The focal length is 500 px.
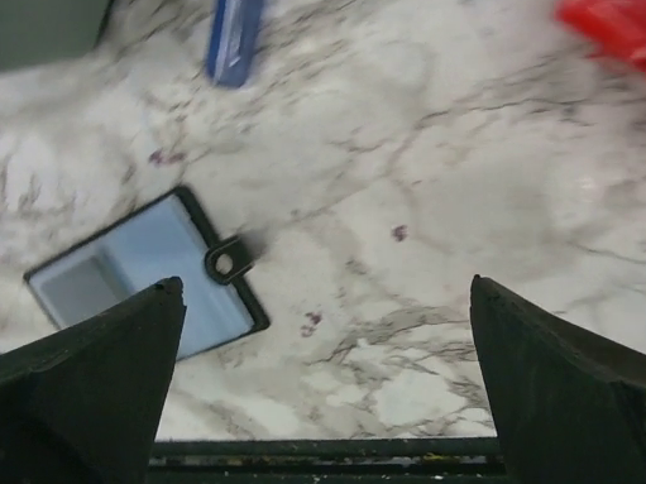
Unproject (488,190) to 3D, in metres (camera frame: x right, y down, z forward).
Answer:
(0.085, -0.027, 0.250)

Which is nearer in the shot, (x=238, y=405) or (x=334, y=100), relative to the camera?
(x=334, y=100)

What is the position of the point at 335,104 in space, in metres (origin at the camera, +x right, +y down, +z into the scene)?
(0.007, -0.072, 0.258)

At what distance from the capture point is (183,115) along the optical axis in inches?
11.25

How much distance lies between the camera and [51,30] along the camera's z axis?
23.4 centimetres

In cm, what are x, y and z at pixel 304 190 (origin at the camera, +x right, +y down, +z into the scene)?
(-1.0, -2.9, 28.0)

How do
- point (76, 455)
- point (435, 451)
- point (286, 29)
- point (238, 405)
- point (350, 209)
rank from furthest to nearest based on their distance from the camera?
point (238, 405)
point (435, 451)
point (350, 209)
point (286, 29)
point (76, 455)

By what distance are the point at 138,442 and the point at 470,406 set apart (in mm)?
230

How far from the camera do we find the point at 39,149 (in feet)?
1.064

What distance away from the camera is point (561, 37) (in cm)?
21.6

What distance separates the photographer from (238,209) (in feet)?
0.975

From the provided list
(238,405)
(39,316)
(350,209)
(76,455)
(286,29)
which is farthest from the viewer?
(39,316)

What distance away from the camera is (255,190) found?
0.949 ft

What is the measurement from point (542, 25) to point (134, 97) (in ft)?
0.732

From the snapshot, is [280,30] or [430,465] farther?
[430,465]

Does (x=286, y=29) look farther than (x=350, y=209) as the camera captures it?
No

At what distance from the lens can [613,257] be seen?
24.4 centimetres

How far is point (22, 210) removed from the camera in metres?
0.348

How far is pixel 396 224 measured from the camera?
272mm

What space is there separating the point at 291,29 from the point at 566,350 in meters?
0.216

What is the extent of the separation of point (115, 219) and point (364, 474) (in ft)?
0.798

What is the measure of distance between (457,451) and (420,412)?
0.038 m

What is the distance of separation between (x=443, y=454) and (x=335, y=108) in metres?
0.231
